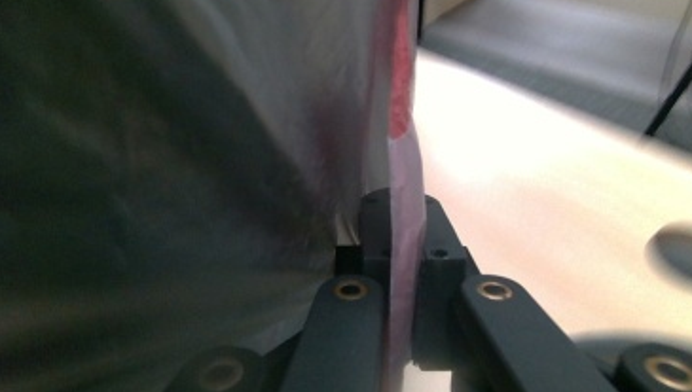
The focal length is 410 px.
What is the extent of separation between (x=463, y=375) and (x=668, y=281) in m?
0.26

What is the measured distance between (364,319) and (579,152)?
33.2 cm

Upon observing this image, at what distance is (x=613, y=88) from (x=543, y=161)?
52.17 inches

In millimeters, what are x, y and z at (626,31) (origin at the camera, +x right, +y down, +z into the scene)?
(1099, -646, 1567)

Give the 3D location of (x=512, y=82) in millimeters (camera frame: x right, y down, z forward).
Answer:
(609, -415, 1481)

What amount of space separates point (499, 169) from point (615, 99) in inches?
51.19

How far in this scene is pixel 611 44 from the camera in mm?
1532

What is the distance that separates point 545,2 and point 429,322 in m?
2.14

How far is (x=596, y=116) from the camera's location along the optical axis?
129.7 cm

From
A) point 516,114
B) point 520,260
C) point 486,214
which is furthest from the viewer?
point 516,114

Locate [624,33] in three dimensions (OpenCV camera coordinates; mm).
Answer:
(1088, -637, 1563)

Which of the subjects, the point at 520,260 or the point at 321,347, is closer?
the point at 321,347

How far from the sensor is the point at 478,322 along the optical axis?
63 mm

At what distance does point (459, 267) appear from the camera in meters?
0.08

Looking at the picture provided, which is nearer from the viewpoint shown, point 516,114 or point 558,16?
point 516,114

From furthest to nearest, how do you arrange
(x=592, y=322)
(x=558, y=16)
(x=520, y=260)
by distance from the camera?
(x=558, y=16), (x=520, y=260), (x=592, y=322)

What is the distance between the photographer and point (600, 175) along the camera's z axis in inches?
12.29

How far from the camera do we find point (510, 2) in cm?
186.6

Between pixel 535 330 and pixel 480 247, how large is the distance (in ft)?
0.78

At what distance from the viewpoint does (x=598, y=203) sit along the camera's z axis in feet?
0.97

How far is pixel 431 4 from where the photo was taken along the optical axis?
1.82m

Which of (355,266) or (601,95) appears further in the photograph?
(601,95)

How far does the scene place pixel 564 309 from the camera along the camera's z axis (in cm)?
24.8
